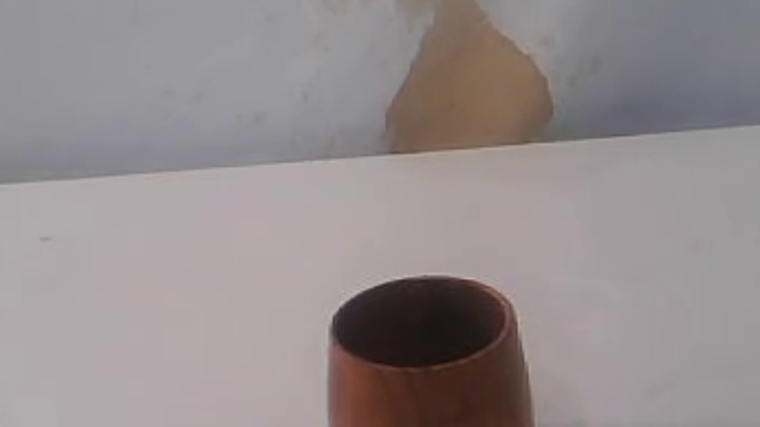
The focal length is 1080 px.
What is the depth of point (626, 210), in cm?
61.0
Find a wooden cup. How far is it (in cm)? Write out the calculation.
Position in the image: (428, 397)
Opposite edges: (329, 404), (532, 404)
Size in pixels = 532 − 329 = 203 px
Physical size ≈ 7.2 cm
Depth = focal length × physical size / size in pixels = 1080 × 7.2 / 203 = 38.3 cm
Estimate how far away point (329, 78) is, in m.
0.72
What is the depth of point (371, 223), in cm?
63.8
